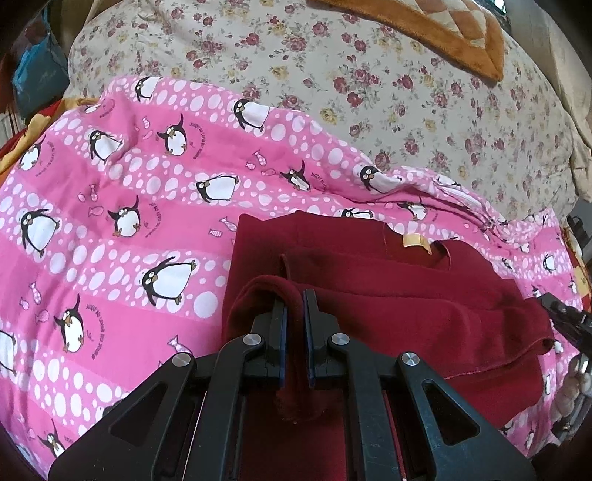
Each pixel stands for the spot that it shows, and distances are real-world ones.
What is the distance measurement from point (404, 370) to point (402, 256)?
0.699 ft

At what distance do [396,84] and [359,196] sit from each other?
198mm

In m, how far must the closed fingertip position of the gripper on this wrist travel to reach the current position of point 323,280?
0.038

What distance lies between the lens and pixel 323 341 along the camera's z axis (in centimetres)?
7.9

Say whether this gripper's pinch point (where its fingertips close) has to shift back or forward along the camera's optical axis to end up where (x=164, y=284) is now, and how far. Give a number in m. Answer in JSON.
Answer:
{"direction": "forward", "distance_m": 0.044}

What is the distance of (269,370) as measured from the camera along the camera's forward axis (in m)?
0.067

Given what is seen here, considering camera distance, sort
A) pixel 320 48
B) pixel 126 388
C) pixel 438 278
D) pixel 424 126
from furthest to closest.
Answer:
pixel 424 126
pixel 320 48
pixel 438 278
pixel 126 388

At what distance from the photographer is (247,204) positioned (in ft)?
0.884

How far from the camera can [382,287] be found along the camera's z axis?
0.540ft

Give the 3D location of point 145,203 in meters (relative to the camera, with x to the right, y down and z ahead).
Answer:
(-0.176, -0.046, 0.230)

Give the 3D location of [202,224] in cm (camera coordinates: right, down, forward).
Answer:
(-9.7, -2.0, 23.0)

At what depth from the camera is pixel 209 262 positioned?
0.650ft

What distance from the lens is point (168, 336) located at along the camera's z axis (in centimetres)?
14.6

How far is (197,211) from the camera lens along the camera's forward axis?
0.243m

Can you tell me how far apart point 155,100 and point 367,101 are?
31.6 cm

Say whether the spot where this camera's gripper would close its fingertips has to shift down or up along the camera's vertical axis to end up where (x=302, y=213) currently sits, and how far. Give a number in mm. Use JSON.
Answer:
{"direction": "up", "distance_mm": 67}

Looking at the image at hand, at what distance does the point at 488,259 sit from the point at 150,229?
0.527 metres

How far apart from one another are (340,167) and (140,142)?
0.924ft

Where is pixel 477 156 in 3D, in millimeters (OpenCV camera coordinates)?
(353, -163, 305)

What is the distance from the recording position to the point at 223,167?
28.8 centimetres

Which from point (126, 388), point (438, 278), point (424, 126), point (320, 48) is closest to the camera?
point (126, 388)

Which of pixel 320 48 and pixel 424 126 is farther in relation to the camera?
pixel 424 126

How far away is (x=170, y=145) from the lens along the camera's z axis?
0.266 meters

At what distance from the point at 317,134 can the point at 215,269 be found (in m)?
0.203

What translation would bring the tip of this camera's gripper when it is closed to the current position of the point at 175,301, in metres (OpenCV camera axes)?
(-0.096, 0.014, 0.034)

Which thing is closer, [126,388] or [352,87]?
[126,388]
